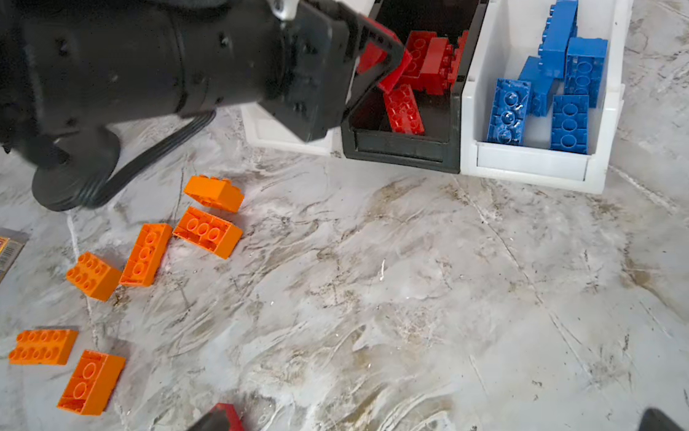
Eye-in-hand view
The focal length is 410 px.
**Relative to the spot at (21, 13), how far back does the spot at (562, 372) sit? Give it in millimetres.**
128

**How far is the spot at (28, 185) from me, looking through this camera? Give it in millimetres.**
661

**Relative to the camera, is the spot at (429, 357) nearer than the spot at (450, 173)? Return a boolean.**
true

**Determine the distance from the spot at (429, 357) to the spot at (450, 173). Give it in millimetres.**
161

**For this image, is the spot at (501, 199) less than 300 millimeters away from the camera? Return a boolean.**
false

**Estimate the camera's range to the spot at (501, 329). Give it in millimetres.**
315

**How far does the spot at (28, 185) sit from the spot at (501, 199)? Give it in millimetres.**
632

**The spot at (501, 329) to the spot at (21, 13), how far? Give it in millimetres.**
314

